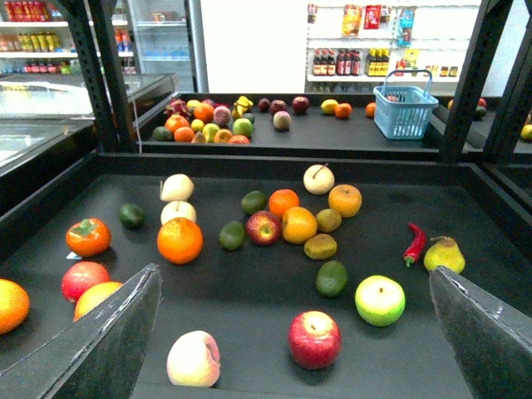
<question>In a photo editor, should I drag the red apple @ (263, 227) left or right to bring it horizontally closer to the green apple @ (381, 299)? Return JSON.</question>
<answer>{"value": "right"}</answer>
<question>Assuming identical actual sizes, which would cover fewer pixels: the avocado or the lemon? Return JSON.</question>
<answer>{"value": "the lemon"}</answer>
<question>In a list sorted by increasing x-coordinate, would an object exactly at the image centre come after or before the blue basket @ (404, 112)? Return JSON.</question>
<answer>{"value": "before"}</answer>
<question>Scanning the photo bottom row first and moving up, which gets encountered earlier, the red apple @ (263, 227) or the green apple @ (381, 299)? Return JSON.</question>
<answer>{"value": "the green apple"}</answer>
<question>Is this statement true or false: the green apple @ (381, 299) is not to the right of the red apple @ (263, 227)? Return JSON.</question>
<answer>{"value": "false"}</answer>
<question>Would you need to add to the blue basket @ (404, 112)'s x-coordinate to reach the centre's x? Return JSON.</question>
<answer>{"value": "no"}</answer>
